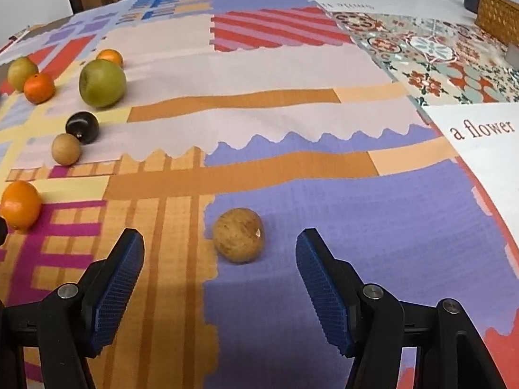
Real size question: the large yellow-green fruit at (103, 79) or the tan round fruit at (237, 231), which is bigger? The large yellow-green fruit
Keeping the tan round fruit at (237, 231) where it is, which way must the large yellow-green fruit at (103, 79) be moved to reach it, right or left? Right
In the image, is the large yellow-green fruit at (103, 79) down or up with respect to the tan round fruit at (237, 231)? Up
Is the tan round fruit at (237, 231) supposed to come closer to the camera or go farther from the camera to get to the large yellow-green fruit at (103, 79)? Farther
